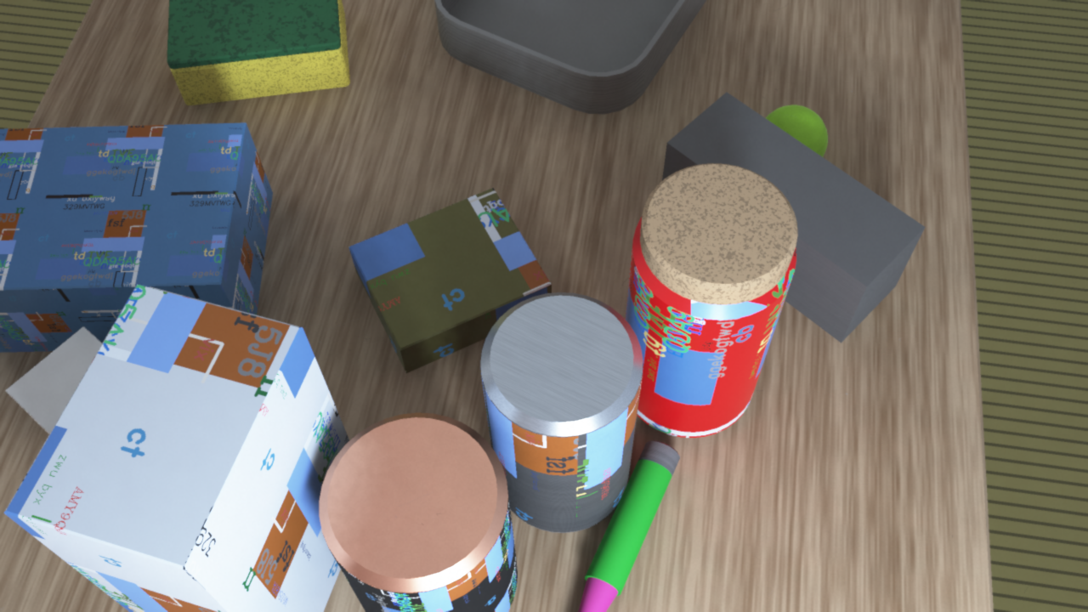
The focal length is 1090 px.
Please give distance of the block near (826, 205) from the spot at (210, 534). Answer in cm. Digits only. 34.4
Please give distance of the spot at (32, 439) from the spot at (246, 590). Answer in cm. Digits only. 21.6
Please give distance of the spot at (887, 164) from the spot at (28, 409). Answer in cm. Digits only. 48.1
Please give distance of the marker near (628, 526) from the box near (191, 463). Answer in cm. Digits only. 21.8
